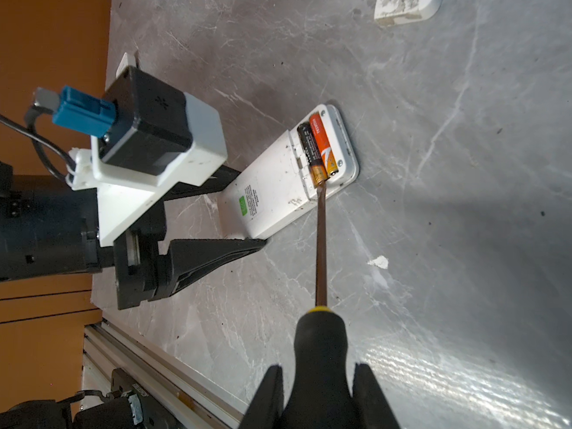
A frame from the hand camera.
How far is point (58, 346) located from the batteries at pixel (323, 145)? 693 mm
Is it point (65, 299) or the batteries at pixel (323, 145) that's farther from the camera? Point (65, 299)
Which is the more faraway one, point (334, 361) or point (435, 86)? Point (435, 86)
